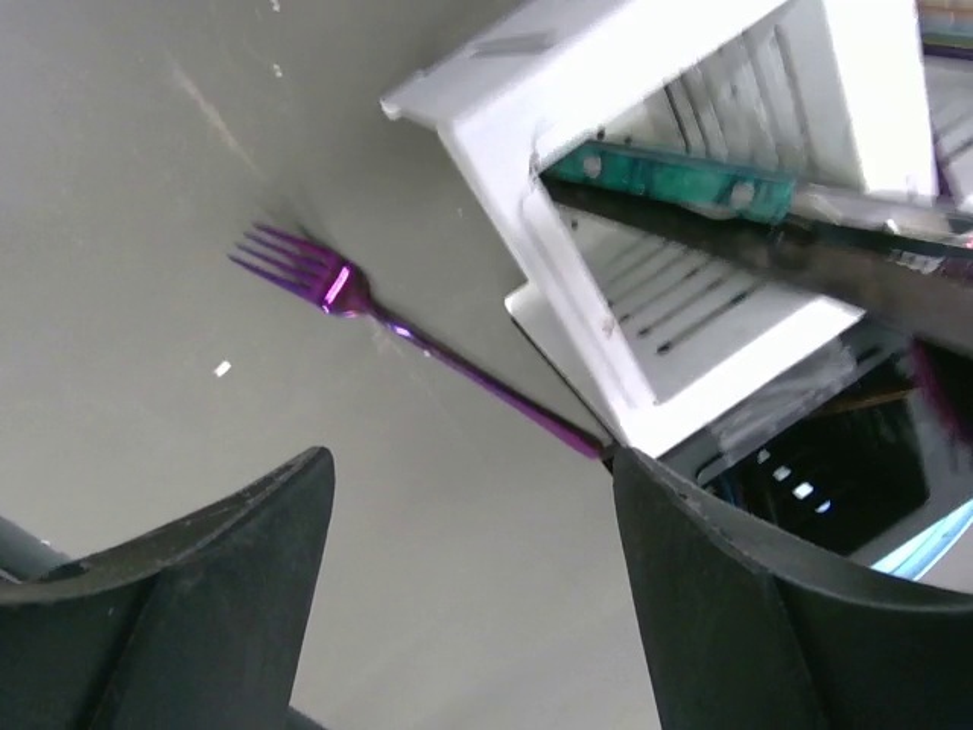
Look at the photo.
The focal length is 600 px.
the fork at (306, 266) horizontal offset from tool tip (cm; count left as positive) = 7.1
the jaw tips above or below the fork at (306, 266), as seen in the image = below
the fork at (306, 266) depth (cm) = 24.9
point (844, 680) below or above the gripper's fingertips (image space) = below
